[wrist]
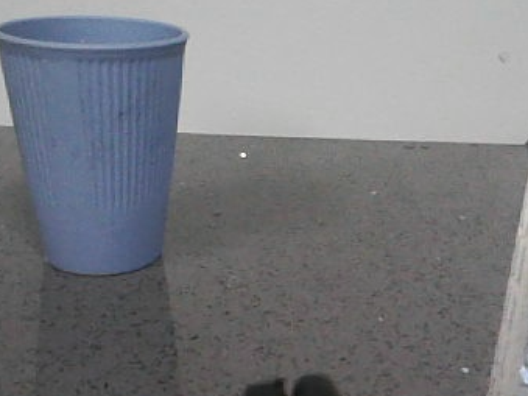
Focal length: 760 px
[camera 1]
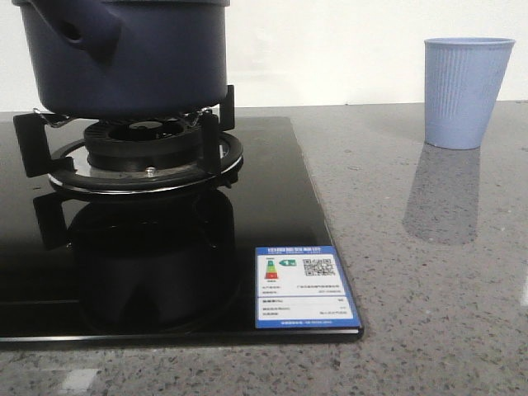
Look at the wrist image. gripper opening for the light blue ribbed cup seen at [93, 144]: 66 mm
